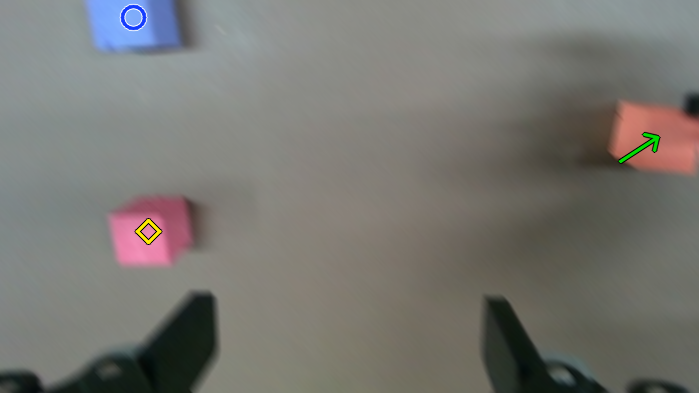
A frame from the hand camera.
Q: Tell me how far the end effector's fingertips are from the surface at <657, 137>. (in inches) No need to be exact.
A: 17
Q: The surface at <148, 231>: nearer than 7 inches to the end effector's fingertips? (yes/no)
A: No
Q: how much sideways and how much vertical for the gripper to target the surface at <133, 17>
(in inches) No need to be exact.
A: 9 to the left / 7 up
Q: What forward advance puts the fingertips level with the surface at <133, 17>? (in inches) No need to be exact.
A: 12
